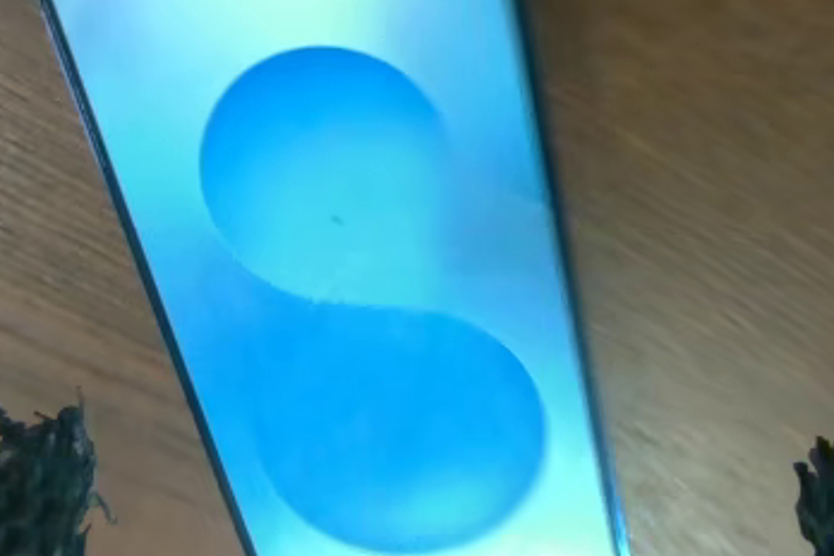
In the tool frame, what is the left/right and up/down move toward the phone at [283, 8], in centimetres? 2.9cm left, then 4.4cm up
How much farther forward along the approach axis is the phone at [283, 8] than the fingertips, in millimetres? 58mm
